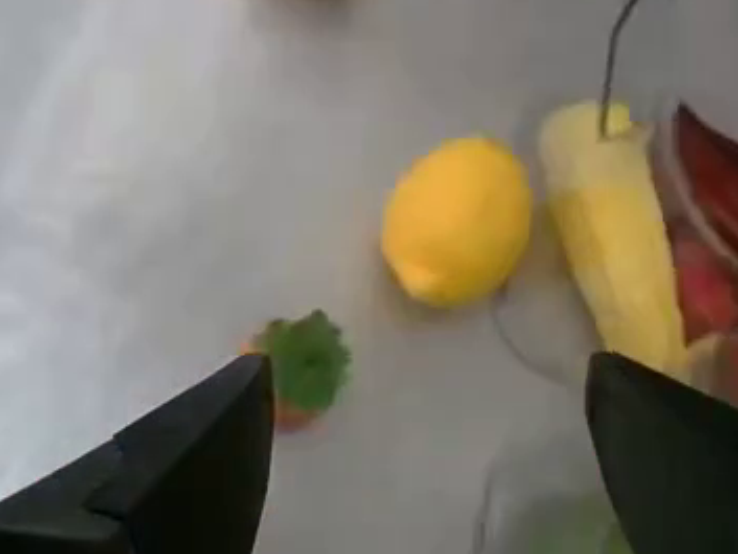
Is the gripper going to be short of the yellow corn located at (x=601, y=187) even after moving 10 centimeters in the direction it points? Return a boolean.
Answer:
True
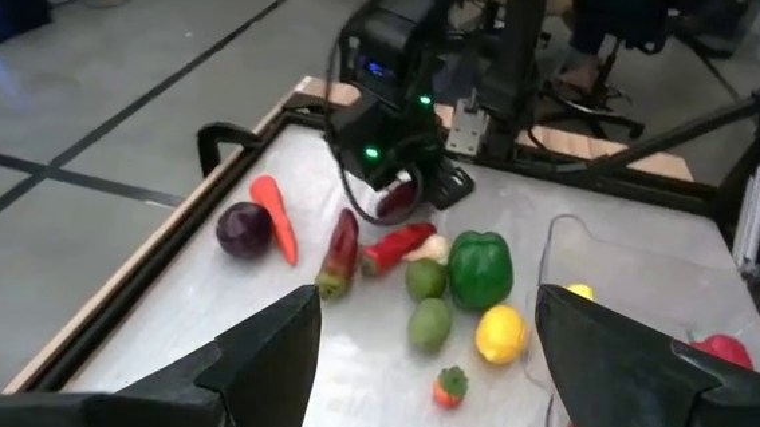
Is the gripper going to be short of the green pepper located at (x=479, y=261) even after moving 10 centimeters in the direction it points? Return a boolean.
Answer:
True
